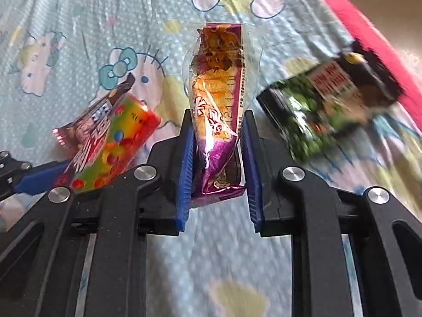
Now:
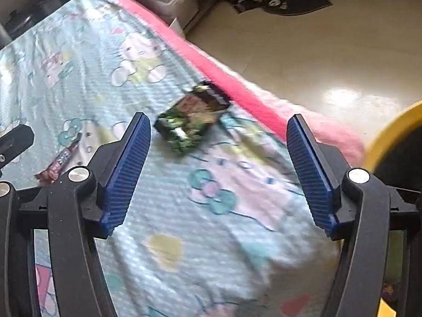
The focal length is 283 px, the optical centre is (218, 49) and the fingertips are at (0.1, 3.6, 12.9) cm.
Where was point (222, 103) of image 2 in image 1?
[386, 95]
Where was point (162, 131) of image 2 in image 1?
[273, 113]
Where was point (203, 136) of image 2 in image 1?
[340, 141]
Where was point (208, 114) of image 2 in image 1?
[357, 105]
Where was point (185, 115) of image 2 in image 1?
[319, 95]
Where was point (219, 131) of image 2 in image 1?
[366, 138]
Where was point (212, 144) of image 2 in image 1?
[351, 156]
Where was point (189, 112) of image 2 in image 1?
[325, 92]
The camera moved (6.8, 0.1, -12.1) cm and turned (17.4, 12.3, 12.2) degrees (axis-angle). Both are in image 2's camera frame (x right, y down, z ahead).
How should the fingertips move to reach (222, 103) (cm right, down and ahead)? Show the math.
Same point in image 1: (386, 95)
Lens distortion: too large to triangulate
Depth by eye ≈ 26.6 cm
Right of the camera = (x − centre x) × depth / focal length = (222 − 218) × 26.6 / 283 = 0.4 cm
Down from the camera = (y − centre y) × depth / focal length = (103 − 49) × 26.6 / 283 = 5.1 cm
From the fingertips = (right, down, depth) − fingertips = (0.4, 5.1, 26.6) − (0.1, 3.6, 12.9) = (0.3, 1.5, 13.7) cm
Would the fingertips close on that exact spot? no
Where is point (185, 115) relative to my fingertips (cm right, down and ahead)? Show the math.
Same point in image 1: (319, 95)
Lens distortion: small
Corrected for the turn = (319, 95) rotated by (-17.4, -12.3, -12.2) degrees = (277, 167)
Shift in x = 277 − 185 = 92 px
Pixels from centre = 277 − 218 = 59 px
Depth = (focal length × move right − pixels from centre × move ahead) / shift = (283 × 6.8 − 59 × (-12.1)) / 92 = (1924.4 − (-713.9)) / 92 = 2638.3 / 92 = 28.7 cm
Right of the camera = (x − centre x) × depth / focal length = (185 − 218) × 28.7 / 283 = -3.3 cm
Down from the camera = (y − centre y) × depth / focal length = (115 − 49) × 28.7 / 283 = 6.7 cm
From the fingertips = (right, down, depth) − fingertips = (-3.3, 6.7, 28.7) − (0.1, 3.6, 12.9) = (-3.4, 3.1, 15.8) cm
Would the fingertips close on that exact spot? no
